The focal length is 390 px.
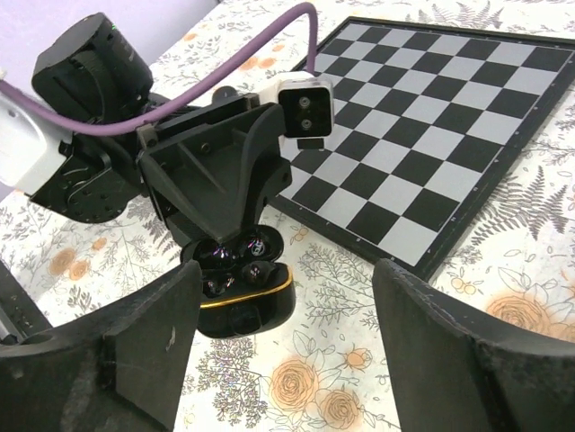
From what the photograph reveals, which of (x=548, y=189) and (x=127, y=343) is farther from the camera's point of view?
(x=548, y=189)

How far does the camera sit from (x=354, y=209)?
360mm

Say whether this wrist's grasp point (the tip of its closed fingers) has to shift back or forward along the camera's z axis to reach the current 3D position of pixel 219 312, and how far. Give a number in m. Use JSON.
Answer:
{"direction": "forward", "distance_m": 0.036}

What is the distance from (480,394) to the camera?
66 millimetres

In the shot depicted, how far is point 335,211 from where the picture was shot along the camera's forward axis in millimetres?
366

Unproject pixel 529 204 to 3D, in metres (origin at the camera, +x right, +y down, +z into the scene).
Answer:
(0.204, -0.009, 0.325)

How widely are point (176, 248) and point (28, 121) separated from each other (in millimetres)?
203

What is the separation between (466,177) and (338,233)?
0.122 meters

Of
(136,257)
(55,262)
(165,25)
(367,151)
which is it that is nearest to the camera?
(367,151)

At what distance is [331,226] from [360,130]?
12.3 cm

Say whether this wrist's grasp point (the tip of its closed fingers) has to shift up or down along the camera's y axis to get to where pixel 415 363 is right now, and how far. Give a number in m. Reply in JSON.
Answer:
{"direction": "down", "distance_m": 0.018}

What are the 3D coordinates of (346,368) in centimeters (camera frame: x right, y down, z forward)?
(4.5, 11.8, 29.8)

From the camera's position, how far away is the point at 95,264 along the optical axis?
47.1 cm

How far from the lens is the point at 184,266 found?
0.134 m

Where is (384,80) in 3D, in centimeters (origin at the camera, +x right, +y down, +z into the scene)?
(11.4, -15.8, 45.5)

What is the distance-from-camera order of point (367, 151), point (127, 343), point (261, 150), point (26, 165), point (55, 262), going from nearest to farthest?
point (127, 343) → point (261, 150) → point (26, 165) → point (367, 151) → point (55, 262)

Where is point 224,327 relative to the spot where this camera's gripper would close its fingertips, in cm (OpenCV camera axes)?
(-3.0, 3.4, 3.8)

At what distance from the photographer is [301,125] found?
308mm

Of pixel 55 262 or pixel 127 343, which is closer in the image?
pixel 127 343

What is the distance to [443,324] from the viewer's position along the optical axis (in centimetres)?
8.3

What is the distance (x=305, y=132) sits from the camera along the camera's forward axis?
1.020ft

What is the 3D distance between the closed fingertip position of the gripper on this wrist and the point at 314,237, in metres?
0.235

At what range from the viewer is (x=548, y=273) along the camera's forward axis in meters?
0.288

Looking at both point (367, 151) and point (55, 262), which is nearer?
point (367, 151)

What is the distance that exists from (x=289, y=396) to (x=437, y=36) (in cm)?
43.6

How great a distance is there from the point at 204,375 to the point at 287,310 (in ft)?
0.602
